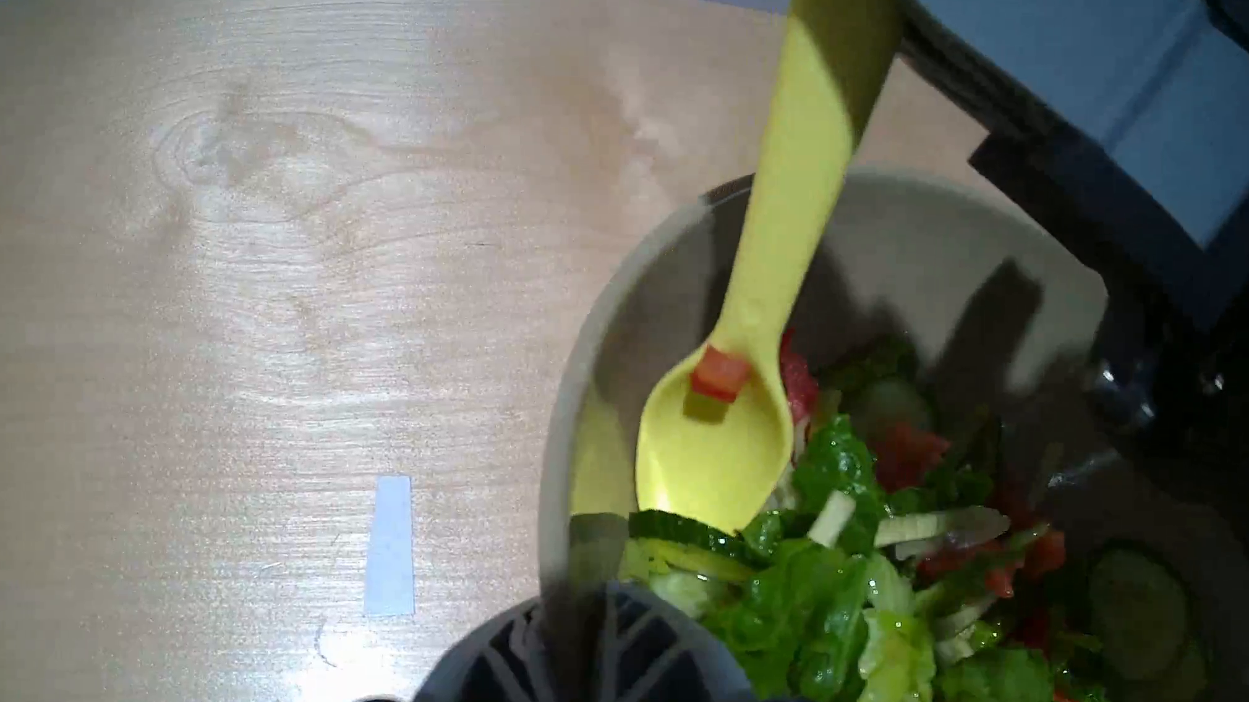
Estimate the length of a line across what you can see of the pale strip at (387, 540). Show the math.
Actual size ≈ 4.2 cm
Endpoints: (386, 476), (389, 618)
Size in the image = √((389 - 386)² + (618 - 476)²) = 142 px
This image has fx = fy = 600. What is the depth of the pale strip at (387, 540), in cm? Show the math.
Depth = focal length × actual size / size in the image = 600 × 4.2 / 142 = 17.7 cm
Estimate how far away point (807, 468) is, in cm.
16.8
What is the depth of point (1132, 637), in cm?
16.0
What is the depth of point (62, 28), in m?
0.237
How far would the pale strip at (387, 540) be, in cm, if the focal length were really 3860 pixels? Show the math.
Depth = focal length × actual size / size in the image = 3860 × 4.2 / 142 = 114.2 cm
